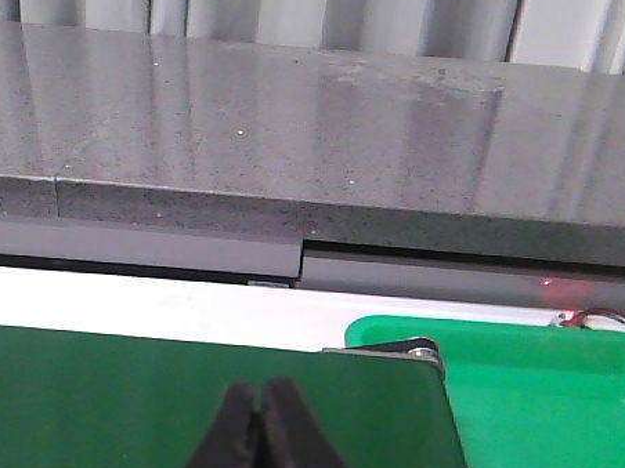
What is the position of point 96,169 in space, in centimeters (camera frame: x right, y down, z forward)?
(-19.6, -5.9, 60.5)

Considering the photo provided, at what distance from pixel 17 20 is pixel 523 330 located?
96.7cm

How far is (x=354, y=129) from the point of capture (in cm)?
78.5

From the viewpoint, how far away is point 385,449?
0.370 m

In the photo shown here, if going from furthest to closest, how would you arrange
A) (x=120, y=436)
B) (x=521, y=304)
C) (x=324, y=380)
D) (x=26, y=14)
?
(x=26, y=14), (x=521, y=304), (x=324, y=380), (x=120, y=436)

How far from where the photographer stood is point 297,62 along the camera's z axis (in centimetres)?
103.1

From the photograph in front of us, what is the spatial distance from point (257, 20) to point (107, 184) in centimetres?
65.5

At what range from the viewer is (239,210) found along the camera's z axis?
1.951ft

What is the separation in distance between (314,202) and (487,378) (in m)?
0.201

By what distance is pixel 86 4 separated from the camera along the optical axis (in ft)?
3.624

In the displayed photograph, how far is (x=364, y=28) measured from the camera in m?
1.159

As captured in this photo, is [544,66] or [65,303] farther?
[544,66]

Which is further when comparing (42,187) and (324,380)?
(42,187)

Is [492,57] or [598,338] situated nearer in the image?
[598,338]

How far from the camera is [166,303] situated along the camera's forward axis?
1.943 ft

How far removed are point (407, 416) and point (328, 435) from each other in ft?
0.164

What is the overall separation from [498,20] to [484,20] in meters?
0.021

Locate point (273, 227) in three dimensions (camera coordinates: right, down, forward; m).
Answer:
(-0.035, -0.006, 0.604)

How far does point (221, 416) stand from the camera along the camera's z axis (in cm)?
9.6

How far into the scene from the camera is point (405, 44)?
1.142 metres

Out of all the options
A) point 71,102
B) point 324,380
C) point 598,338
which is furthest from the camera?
point 71,102

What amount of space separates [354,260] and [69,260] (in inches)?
10.51

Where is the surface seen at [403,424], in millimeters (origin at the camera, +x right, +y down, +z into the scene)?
(51, 108, 388)
